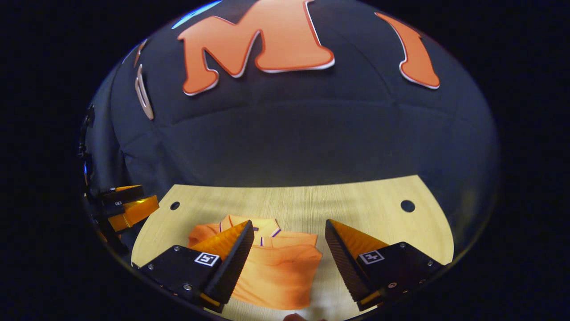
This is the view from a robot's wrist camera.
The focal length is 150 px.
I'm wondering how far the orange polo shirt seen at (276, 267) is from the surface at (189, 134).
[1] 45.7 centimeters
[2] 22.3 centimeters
1
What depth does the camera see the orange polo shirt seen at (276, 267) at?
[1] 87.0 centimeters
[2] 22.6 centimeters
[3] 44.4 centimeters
2
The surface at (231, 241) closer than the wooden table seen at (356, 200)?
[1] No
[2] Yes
2
